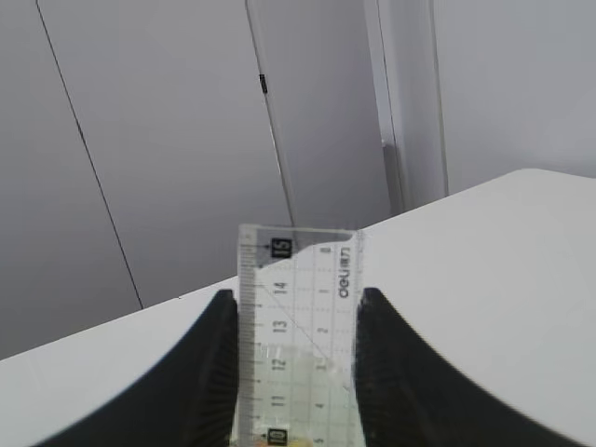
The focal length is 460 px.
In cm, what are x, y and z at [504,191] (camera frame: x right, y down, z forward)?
(38.1, -2.8, 85.9)

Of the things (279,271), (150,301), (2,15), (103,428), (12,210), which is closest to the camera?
(103,428)

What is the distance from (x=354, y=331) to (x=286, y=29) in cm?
105.9

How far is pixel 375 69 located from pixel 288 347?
1275 mm

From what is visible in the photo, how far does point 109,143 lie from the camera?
1010mm

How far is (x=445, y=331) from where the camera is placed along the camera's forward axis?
506mm

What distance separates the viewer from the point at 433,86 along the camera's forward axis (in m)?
1.13

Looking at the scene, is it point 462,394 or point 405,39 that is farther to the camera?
point 405,39

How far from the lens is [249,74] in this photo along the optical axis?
1066 millimetres

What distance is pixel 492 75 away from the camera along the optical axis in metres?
0.97

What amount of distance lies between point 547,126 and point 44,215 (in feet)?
3.46

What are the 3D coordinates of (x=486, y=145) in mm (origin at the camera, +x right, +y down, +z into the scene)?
(421, -137, 1037)

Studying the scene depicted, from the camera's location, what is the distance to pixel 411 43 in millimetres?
1161

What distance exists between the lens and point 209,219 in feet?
3.71

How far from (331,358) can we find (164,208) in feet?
3.38

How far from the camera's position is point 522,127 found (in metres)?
0.94

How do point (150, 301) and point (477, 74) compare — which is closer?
point (477, 74)

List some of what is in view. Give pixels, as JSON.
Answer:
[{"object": "clear plastic ruler", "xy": [298, 345]}]
